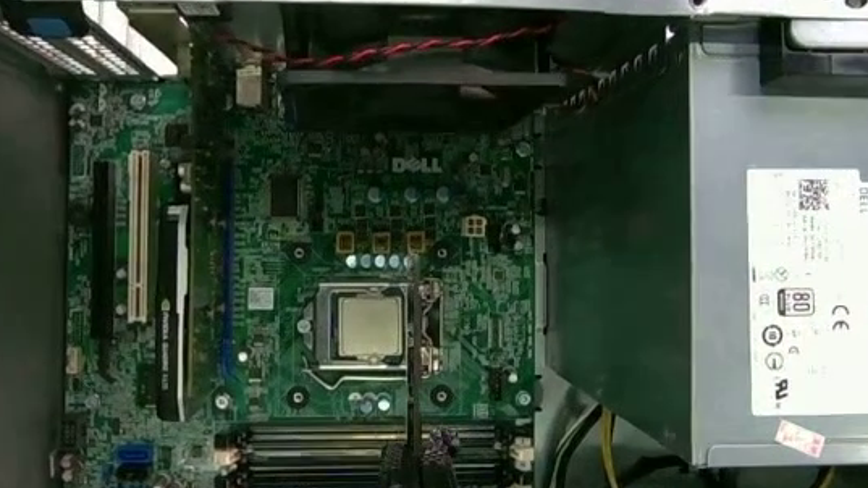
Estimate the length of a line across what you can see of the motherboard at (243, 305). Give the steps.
Actual span ≈ 24.3 cm
Endpoints: (68, 298), (534, 317)
Span in the image = √((534 - 68)² + (317 - 298)²) = 466 px
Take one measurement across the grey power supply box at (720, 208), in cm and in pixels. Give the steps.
Actual span ≈ 13.9 cm
Endpoints: (720, 26), (720, 466)
Span in the image = 466 - 26 = 440 px
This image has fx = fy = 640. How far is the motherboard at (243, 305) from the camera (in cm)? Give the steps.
Distance from the camera = focal length × actual span / span in the image = 640 × 24.3 / 466 = 33.4 cm
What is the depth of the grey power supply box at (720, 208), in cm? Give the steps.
Distance from the camera = focal length × actual span / span in the image = 640 × 13.9 / 440 = 20.2 cm
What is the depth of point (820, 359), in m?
0.20
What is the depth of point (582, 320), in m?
0.29
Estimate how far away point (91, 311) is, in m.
0.32
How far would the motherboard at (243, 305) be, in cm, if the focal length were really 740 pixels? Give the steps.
Distance from the camera = focal length × actual span / span in the image = 740 × 24.3 / 466 = 38.6 cm
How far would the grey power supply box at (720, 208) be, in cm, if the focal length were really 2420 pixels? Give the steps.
Distance from the camera = focal length × actual span / span in the image = 2420 × 13.9 / 440 = 76.5 cm
